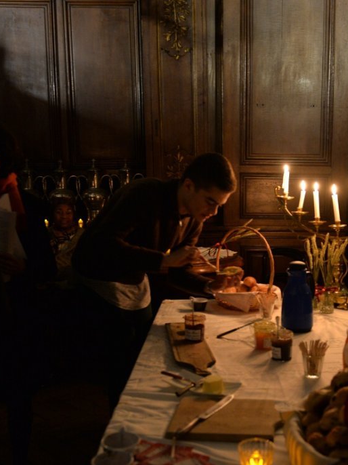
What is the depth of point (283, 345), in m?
2.020
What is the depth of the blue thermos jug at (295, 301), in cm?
237.3
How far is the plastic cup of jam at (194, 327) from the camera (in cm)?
221.5
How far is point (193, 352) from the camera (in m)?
2.047
